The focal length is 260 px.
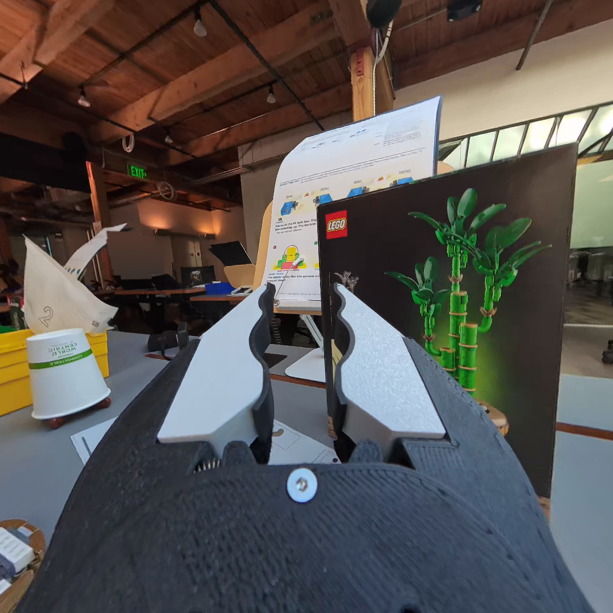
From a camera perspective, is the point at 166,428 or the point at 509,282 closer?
the point at 166,428

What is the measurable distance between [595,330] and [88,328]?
4234 mm

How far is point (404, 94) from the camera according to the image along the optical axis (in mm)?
3455

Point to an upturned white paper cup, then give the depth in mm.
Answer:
[64,374], 364 mm

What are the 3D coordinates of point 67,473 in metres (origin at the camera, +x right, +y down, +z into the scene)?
(-0.255, 0.179, 0.275)

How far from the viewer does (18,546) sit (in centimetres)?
18.4

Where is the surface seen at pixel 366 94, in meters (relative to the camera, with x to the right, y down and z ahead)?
(0.578, -2.034, 2.470)

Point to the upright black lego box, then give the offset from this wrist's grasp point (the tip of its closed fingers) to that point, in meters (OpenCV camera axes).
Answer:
(448, 298), offset (0.113, 0.007, 0.049)

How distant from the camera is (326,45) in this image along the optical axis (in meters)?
3.035

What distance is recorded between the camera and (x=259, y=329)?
0.100m

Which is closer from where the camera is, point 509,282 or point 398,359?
point 398,359

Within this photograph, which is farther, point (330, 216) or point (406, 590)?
point (330, 216)

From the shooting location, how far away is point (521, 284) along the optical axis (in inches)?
6.84

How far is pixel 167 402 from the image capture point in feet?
0.232

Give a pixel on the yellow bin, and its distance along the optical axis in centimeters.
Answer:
[10, 368], 40.4 centimeters

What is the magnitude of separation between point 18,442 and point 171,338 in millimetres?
388

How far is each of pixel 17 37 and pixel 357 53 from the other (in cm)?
350.7

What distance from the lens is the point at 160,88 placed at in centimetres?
358.7

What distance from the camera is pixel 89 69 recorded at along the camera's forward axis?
3184 millimetres

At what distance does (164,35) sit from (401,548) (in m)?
4.376

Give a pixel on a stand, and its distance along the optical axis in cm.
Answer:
(262,248), 50.0 cm
